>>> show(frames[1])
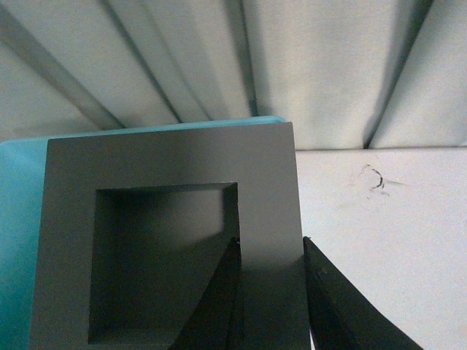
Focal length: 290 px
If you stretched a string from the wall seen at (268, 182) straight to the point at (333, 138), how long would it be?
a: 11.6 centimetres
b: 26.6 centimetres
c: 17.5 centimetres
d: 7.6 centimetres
b
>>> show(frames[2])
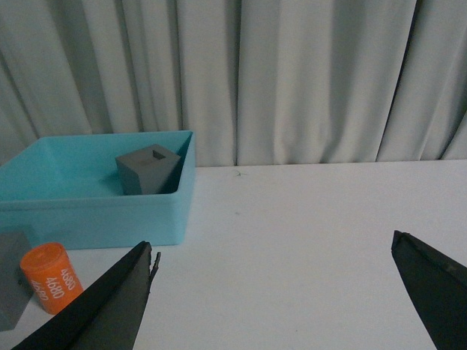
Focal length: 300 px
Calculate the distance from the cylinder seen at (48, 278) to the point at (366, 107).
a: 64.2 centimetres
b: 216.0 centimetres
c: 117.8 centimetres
a
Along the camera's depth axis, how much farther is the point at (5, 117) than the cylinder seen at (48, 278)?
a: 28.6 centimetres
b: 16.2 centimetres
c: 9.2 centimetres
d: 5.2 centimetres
a
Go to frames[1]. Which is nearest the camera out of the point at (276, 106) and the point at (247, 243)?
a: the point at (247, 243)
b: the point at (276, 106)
a
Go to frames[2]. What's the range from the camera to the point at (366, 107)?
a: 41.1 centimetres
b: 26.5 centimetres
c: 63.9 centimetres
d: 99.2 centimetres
c
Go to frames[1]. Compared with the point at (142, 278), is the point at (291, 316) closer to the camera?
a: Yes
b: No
a
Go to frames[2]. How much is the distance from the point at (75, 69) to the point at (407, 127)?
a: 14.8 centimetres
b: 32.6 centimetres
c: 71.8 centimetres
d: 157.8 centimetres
c
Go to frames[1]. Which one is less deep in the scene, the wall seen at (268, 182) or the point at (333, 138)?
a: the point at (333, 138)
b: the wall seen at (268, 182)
b
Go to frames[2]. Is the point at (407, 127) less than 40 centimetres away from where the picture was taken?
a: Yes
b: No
b
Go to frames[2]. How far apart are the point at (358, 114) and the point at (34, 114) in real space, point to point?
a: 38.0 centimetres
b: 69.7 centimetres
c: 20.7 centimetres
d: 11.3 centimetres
b
